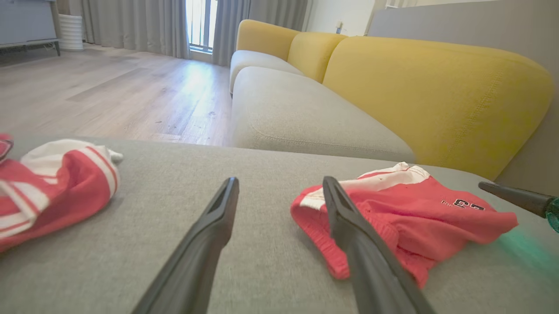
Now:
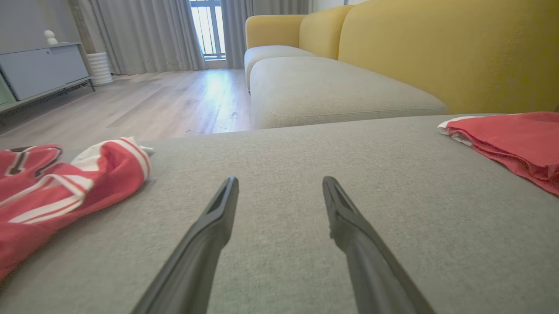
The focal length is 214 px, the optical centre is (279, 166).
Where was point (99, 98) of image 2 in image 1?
[63, 65]
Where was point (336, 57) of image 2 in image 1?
[321, 81]
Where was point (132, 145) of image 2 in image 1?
[102, 157]
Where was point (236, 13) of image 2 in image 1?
[232, 10]
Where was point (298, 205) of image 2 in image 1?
[276, 254]
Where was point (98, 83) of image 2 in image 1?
[66, 48]
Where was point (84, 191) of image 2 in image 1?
[37, 211]
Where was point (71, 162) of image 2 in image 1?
[21, 159]
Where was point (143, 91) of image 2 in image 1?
[115, 68]
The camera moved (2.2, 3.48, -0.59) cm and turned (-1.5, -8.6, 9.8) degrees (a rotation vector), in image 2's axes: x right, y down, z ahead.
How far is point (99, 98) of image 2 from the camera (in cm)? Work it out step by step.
In image 1: (63, 65)
Lens distortion: too large to triangulate
Depth by eye ≈ 203.0 cm
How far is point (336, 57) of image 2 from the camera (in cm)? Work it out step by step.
In image 1: (321, 81)
Lens distortion: small
With the camera's turn undone = (321, 81) rotated by (1.5, 8.6, -9.8) degrees = (340, 62)
Shift in y = 62 - 57 = 5 px, too small to triangulate
Depth by eye ≈ 153.9 cm
